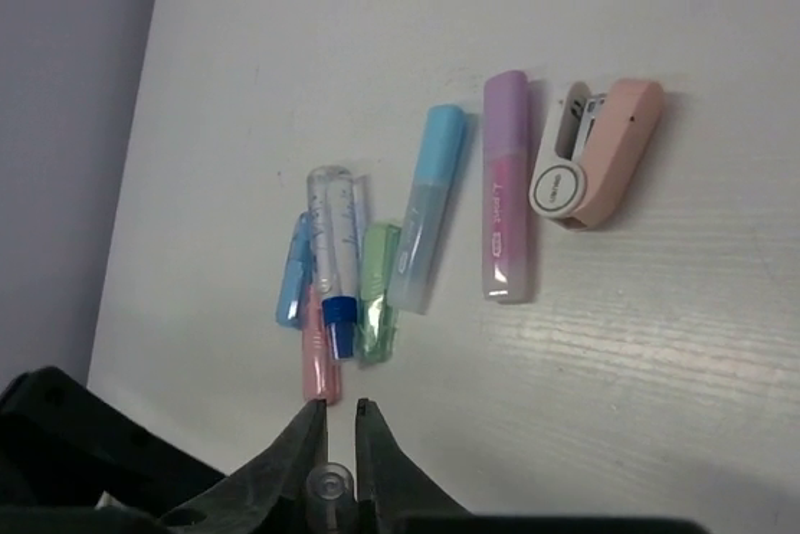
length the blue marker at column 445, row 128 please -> 11.6 cm
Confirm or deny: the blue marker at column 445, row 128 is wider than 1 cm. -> yes
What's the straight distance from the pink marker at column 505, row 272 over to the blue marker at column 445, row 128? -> 9.4 cm
